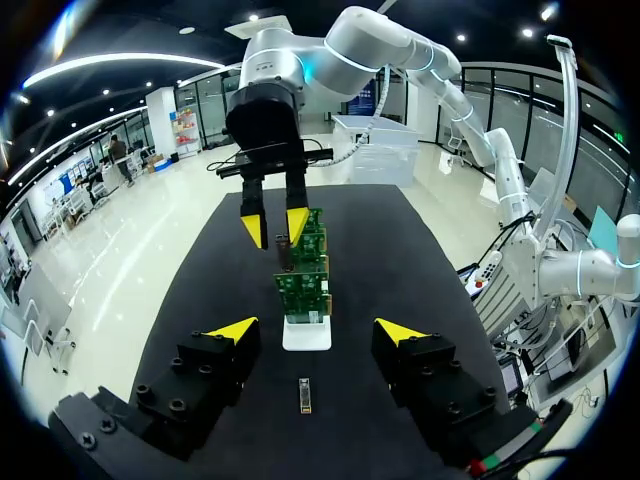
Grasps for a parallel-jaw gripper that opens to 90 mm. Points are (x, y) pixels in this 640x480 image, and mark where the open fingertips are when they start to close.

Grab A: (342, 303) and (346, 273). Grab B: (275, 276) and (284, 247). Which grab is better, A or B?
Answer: B

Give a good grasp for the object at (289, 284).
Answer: [[263, 269], [308, 255]]

